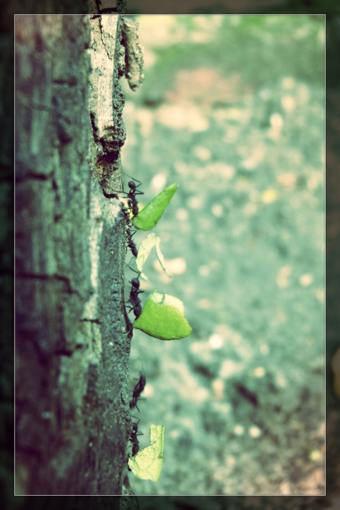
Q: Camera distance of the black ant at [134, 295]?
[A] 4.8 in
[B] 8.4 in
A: A
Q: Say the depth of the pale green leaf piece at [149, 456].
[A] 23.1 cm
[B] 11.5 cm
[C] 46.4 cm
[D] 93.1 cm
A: B
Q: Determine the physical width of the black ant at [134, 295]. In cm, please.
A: 0.3 cm
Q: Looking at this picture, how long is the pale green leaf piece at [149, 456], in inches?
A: 0.4 in
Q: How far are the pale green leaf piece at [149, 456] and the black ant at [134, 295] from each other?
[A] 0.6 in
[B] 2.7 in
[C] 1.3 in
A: C
